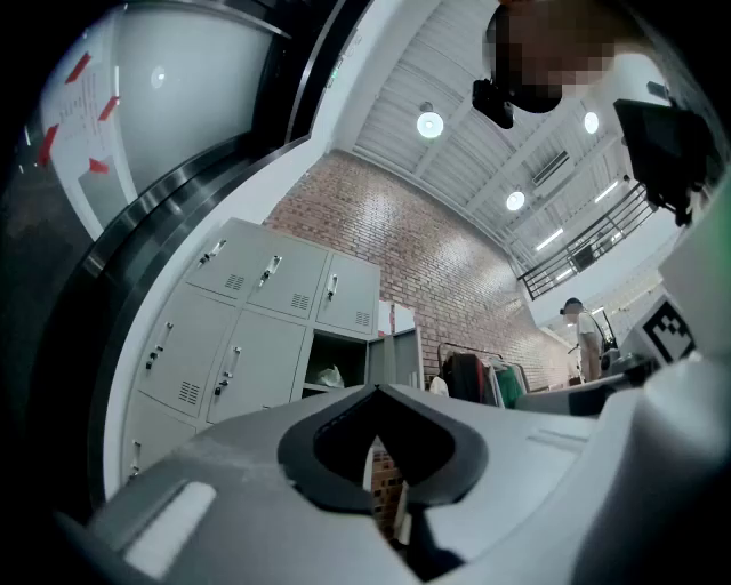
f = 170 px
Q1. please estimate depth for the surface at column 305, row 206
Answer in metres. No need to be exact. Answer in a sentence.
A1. The surface at column 305, row 206 appears at a camera distance of 1.60 metres.

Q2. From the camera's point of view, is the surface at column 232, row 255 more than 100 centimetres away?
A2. no

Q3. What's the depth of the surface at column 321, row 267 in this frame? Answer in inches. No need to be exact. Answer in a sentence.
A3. The depth of the surface at column 321, row 267 is 32 inches.

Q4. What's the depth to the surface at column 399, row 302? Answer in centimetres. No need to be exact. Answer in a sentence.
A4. Relative to the camera, the surface at column 399, row 302 sits at a depth of 146 centimetres.

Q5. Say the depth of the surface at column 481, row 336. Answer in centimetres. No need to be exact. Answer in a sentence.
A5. In camera coordinates, the surface at column 481, row 336 has a depth of 174 centimetres.

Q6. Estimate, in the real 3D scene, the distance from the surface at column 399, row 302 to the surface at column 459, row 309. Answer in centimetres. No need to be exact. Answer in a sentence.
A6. The direct distance between the surface at column 399, row 302 and the surface at column 459, row 309 works out to 83 centimetres.

